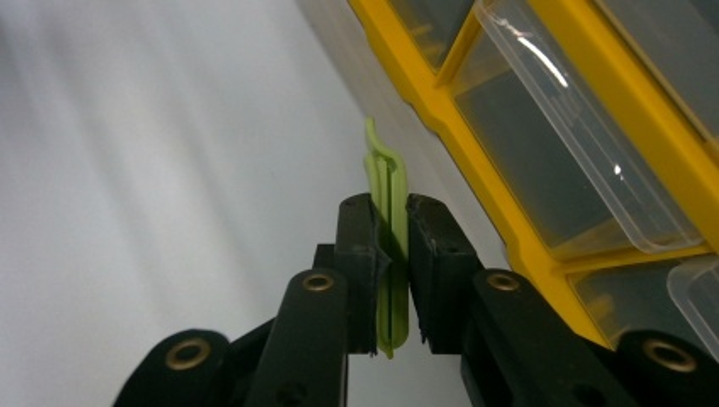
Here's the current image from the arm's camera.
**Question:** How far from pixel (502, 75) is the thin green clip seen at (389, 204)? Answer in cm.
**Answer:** 11.7cm

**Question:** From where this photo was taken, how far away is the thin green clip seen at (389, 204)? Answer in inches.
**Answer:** 3.5in

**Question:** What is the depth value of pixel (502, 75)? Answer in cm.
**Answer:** 17.0cm

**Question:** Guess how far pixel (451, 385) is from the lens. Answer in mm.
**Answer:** 193mm

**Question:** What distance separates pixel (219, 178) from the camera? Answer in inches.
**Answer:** 8.5in

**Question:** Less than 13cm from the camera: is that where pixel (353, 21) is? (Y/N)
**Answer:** N

